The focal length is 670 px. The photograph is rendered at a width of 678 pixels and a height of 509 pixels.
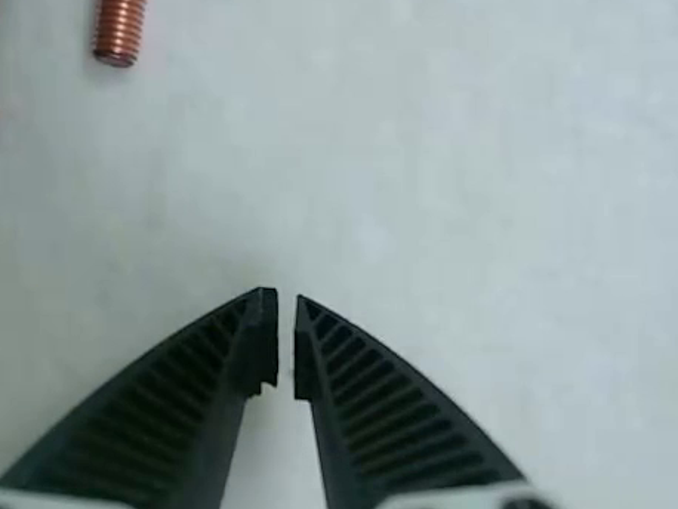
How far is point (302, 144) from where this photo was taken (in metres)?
0.144

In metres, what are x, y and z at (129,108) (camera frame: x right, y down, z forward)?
(-0.045, -0.031, 0.141)

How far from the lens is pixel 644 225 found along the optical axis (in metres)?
0.148

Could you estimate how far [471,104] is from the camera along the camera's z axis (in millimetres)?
147

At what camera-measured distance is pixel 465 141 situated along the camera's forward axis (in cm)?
14.6

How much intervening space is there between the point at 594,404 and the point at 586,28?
8.2 centimetres

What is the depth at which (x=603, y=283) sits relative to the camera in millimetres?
146

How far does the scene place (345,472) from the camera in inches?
3.47

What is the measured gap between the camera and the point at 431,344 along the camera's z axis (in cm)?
14.3

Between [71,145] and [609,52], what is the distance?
4.72 inches

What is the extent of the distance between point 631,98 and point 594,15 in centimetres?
2.0

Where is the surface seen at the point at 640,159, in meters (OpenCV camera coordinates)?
(0.066, -0.021, 0.148)

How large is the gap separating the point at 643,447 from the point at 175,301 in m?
0.103

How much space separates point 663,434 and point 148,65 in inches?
5.31

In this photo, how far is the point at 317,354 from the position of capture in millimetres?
112

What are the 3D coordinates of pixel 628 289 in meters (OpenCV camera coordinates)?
(0.062, 0.007, 0.147)

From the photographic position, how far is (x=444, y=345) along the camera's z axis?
14.3 cm
